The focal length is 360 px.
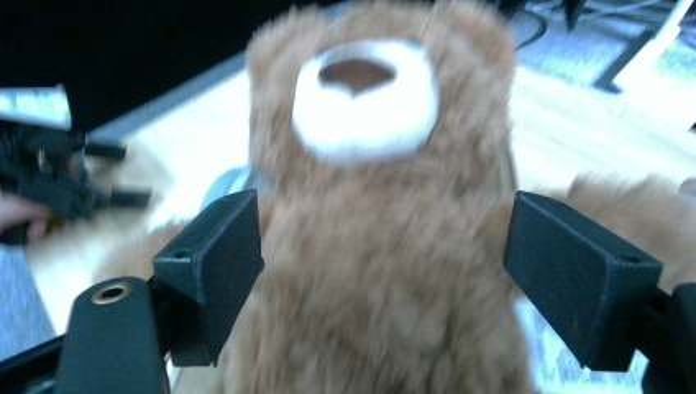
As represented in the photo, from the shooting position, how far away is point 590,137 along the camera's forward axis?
40.1 centimetres

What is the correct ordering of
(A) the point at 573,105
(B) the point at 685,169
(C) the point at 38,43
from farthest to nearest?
1. (C) the point at 38,43
2. (A) the point at 573,105
3. (B) the point at 685,169

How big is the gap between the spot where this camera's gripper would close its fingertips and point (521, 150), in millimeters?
345

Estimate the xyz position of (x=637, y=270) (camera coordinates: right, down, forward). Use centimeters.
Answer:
(5.0, 1.3, 6.1)

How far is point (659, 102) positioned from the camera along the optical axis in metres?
1.32

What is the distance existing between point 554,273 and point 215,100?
0.50 metres

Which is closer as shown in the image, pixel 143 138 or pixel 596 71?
pixel 143 138

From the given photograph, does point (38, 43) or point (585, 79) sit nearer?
point (38, 43)

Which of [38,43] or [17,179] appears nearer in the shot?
[17,179]

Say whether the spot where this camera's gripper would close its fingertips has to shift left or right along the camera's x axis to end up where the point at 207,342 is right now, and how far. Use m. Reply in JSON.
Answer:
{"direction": "left", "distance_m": 0.036}

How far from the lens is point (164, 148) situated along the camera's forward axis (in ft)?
1.48

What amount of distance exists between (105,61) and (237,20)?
0.23 m

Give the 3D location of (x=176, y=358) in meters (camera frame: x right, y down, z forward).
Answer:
(-0.033, 0.032, 0.069)

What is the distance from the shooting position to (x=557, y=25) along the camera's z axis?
1.69 m

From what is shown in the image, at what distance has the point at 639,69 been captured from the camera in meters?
1.42

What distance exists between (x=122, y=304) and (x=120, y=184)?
432 mm

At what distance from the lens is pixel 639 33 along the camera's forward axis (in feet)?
5.21

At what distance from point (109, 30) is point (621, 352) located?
0.68m

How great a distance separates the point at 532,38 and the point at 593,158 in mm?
1537

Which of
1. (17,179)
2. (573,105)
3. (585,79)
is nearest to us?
(17,179)

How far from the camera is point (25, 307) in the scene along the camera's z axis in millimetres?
888

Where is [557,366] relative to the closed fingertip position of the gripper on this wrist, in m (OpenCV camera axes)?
(0.141, 0.115, 0.140)

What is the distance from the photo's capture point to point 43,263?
35.9 centimetres

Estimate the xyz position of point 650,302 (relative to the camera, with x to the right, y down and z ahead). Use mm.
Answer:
(54, 19, 63)

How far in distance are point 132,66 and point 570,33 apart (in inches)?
71.67

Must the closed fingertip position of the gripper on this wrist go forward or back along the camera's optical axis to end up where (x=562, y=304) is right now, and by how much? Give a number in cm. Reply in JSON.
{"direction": "back", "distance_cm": 3.7}

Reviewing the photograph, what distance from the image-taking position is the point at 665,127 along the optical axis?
1.309 feet
